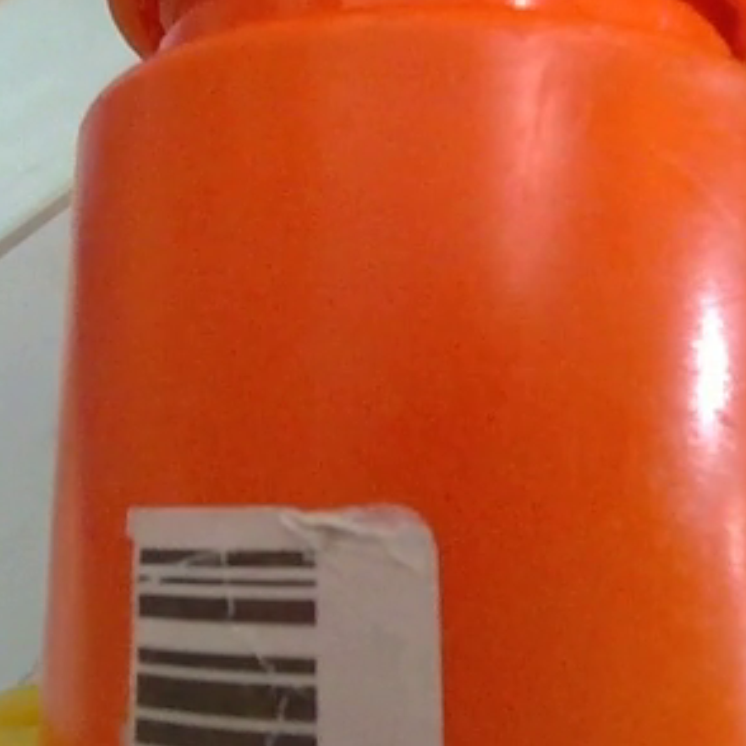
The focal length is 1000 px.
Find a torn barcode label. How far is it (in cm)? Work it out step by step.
Position in the image: (277, 734)
Opposite edges: (125, 728), (442, 728)
Apparent size = 442 - 125 = 317 px
Real size ≈ 1.8 cm
Depth = focal length * real size / apparent size = 1000 * 1.8 / 317 = 5.7 cm
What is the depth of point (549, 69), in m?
0.06
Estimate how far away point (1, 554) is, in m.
0.35
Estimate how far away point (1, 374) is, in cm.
45.5
